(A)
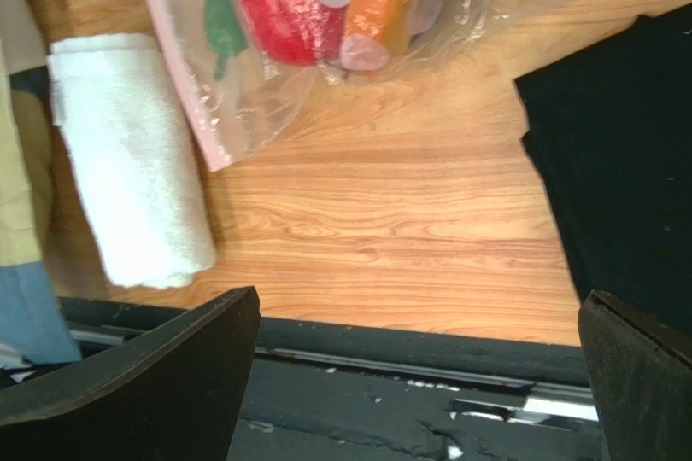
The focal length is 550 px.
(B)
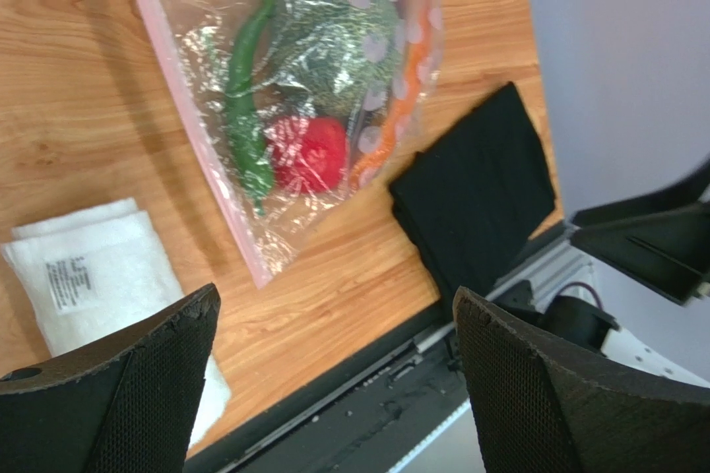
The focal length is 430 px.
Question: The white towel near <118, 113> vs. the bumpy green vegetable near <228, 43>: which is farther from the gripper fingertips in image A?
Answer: The white towel.

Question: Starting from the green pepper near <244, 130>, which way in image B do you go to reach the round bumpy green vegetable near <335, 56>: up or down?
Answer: Up.

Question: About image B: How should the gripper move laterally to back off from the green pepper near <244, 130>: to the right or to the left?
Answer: Right.

